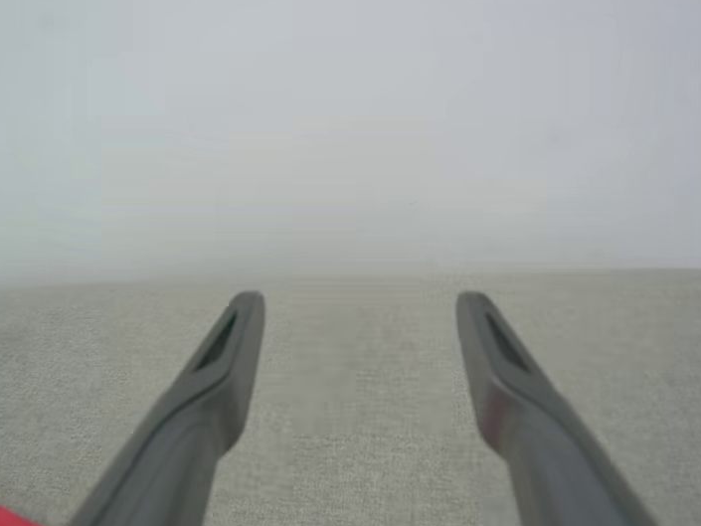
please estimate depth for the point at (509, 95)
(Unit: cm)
around 51.8 centimeters
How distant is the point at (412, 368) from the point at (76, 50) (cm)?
around 53.7 centimeters
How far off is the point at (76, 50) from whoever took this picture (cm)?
around 56.6 centimeters
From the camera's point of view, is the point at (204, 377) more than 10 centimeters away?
nope
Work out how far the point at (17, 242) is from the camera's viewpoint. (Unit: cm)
around 73.2 centimeters
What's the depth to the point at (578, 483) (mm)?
around 63 millimeters
